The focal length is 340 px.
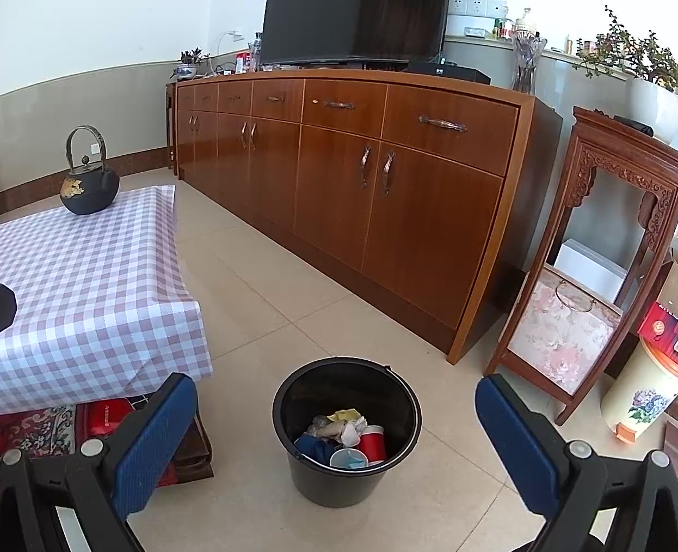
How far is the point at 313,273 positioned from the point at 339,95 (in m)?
0.676

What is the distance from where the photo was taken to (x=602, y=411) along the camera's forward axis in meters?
0.760

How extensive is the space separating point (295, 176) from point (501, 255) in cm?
80.6

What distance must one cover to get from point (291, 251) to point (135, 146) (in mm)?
2054

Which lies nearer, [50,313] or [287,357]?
[50,313]

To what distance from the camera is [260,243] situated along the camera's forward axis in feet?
4.857

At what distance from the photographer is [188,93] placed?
5.910ft

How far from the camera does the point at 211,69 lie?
2.060 m

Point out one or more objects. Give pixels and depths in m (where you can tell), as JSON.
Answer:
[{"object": "black trash bucket", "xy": [346, 428], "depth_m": 0.562}, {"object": "flowered bin", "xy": [644, 402]}, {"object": "red cup", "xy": [371, 443], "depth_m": 0.567}, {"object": "carved wooden stand", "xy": [666, 195]}, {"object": "long wooden sideboard", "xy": [358, 176], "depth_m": 1.008}]

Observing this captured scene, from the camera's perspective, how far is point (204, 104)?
5.449 feet

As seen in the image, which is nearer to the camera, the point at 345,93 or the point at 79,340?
the point at 79,340

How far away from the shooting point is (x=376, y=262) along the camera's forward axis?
1.074 m

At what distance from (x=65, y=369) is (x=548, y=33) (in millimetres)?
1481

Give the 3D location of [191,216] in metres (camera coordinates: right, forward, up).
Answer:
(-0.818, 1.706, 0.333)

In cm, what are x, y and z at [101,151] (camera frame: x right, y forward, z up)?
(-48.4, 52.0, 25.6)

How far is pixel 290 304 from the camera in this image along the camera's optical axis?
112.9 cm

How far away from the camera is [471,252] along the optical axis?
0.810 meters

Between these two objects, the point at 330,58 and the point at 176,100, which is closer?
the point at 330,58
